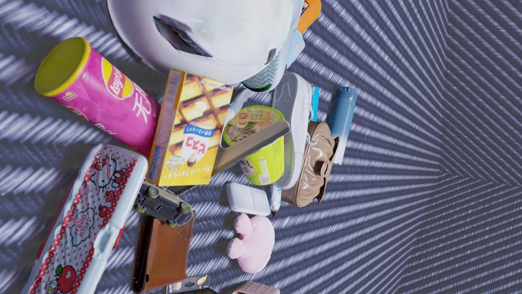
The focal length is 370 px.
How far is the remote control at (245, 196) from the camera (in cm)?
74.3
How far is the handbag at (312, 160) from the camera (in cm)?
88.3
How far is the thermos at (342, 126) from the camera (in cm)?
103.5
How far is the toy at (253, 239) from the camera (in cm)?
76.2
